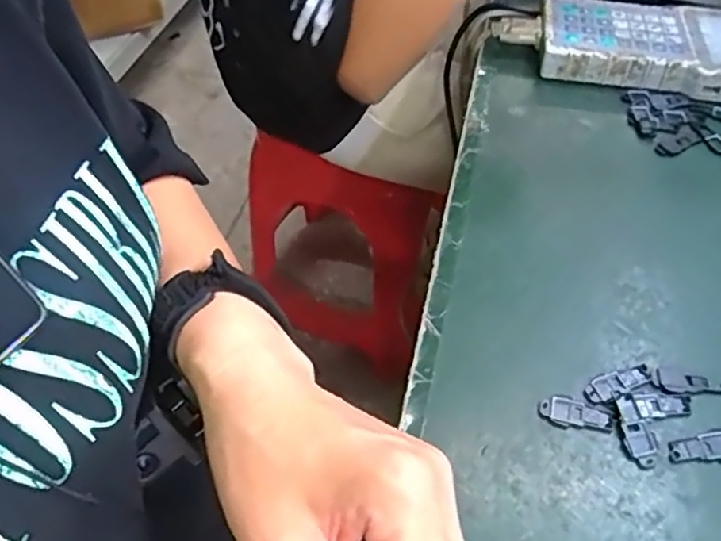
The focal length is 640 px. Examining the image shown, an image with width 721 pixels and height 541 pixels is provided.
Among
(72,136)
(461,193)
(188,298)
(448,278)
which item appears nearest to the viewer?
(72,136)

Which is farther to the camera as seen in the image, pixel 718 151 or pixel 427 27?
pixel 427 27

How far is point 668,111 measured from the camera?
0.476 metres

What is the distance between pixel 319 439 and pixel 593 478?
0.542 feet

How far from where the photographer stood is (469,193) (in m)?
0.436

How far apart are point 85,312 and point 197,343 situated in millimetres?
49

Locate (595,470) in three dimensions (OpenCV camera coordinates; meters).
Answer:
(0.118, 0.100, 0.308)

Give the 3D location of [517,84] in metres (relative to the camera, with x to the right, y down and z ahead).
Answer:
(0.131, -0.154, 0.509)

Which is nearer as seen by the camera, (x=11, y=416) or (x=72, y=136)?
(x=11, y=416)

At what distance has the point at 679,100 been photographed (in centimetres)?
48.1

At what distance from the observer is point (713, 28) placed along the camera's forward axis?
1.646 ft

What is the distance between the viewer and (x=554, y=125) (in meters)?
0.486

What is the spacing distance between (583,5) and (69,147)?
445 mm

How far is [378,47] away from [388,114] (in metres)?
0.237

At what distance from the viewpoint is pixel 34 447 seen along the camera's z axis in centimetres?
21.3

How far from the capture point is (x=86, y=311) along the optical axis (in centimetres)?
22.7

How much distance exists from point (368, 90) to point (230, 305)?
32.0 centimetres

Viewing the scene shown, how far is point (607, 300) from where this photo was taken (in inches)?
14.82

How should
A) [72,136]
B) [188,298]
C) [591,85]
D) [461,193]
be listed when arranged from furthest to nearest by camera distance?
[591,85] → [461,193] → [188,298] → [72,136]

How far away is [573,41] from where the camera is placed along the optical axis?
495 millimetres

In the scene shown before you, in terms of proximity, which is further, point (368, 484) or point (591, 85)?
point (591, 85)

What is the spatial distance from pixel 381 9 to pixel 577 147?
0.664ft

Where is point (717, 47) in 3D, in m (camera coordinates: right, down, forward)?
(0.293, -0.183, 0.483)
